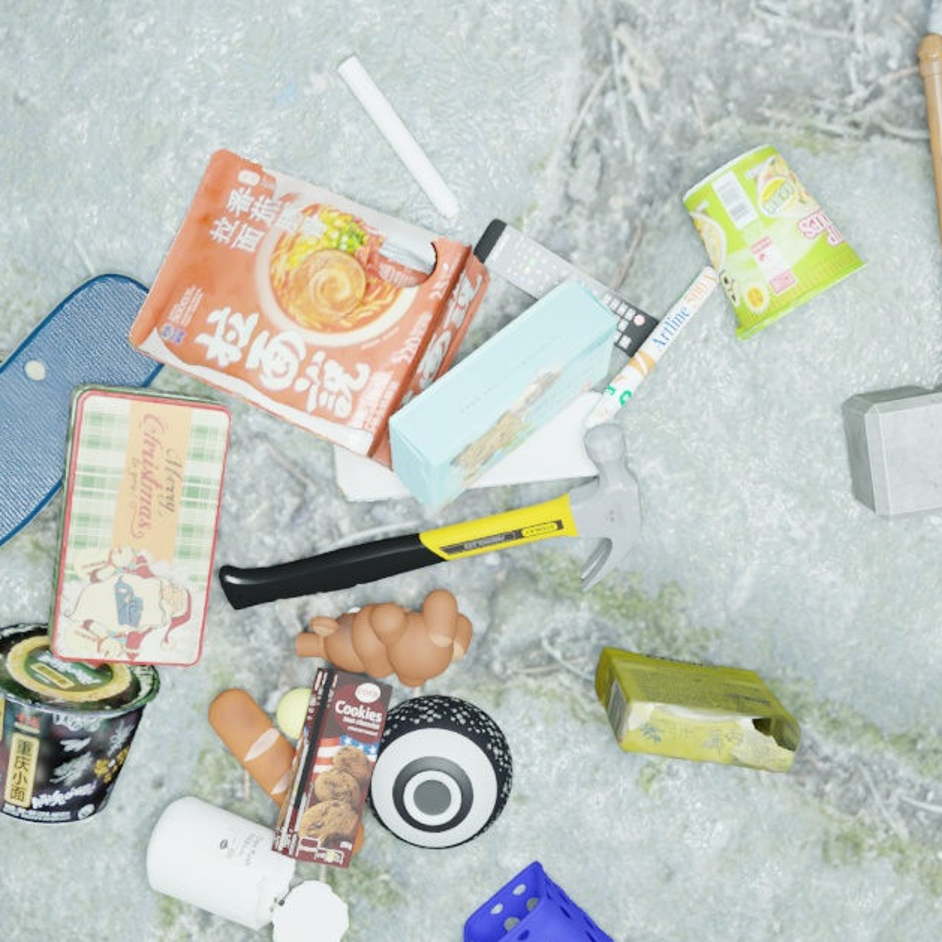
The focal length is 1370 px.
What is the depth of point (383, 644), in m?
1.01
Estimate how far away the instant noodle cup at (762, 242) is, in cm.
95.0
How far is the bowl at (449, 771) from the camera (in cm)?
105.3
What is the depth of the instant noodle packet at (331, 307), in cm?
98.5
